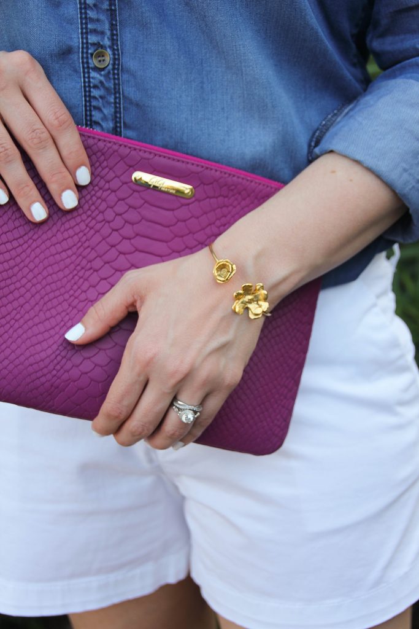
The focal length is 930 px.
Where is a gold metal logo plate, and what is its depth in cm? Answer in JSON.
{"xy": [163, 184], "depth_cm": 62.6}
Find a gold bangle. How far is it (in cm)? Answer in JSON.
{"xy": [245, 292], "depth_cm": 59.6}
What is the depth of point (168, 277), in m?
0.60
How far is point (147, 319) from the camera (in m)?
0.59
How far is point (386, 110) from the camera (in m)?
0.63
